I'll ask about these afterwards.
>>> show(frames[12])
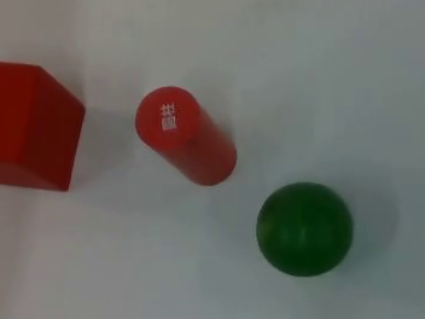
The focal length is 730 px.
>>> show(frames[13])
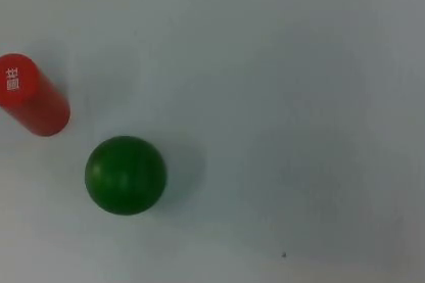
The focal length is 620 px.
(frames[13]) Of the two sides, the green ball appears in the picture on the left.
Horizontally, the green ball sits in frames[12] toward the right.
